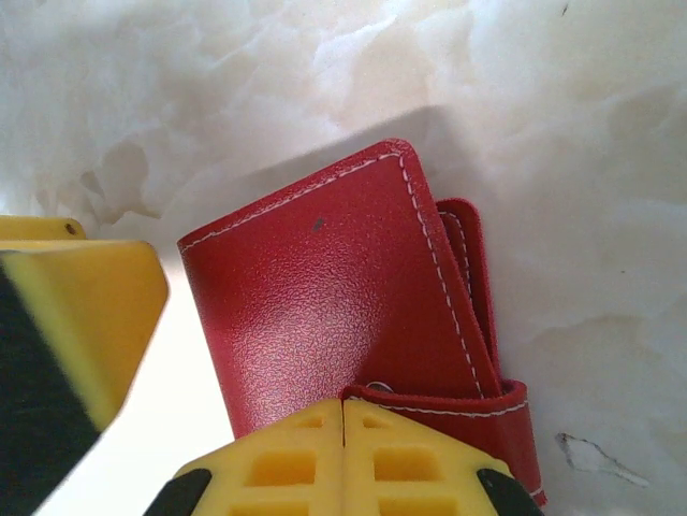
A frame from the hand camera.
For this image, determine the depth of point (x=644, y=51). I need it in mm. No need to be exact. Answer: I'd estimate 72 mm.
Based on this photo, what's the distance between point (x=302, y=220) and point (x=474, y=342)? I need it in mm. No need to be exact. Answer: It's about 43 mm.
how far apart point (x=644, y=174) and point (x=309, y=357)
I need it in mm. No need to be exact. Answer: ~75 mm
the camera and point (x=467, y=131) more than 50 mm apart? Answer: yes
